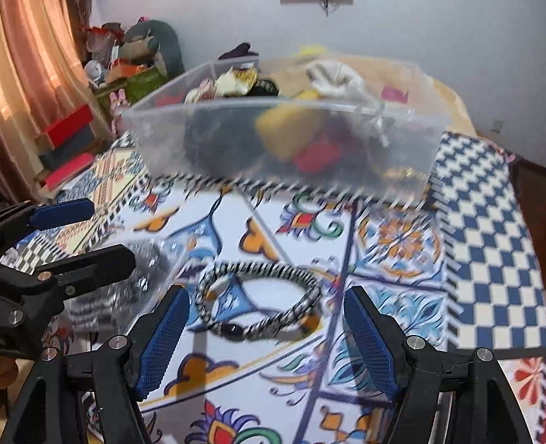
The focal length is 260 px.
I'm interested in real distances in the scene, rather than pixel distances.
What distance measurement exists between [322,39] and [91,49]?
1.69 m

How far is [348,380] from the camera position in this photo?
103 mm

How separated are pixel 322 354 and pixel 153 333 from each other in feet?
0.26

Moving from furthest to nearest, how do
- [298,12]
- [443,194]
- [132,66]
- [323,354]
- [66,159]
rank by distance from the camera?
[132,66], [298,12], [66,159], [443,194], [323,354]

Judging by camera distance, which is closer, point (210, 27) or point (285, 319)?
point (285, 319)

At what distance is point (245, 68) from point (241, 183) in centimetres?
10.5

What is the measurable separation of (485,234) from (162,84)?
1851mm

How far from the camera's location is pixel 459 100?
59.9cm

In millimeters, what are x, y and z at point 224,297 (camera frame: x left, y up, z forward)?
(28, -44, 145)

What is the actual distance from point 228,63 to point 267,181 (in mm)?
192

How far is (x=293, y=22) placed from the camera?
1190 millimetres

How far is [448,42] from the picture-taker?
950 millimetres

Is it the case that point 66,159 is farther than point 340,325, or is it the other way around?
point 66,159

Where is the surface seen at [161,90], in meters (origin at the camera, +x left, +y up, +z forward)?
(0.113, 0.136, 0.225)

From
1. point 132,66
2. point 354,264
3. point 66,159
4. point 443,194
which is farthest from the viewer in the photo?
point 132,66

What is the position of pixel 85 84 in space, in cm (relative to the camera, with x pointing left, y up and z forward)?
(129.3, 96.5, 125.9)

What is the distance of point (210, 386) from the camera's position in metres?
0.11

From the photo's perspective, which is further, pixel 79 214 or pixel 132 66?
pixel 132 66

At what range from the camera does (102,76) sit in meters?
1.30

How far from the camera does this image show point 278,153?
18.2 cm

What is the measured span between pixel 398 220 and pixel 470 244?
0.193ft

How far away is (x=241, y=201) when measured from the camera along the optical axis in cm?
20.1

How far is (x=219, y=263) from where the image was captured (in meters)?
0.16
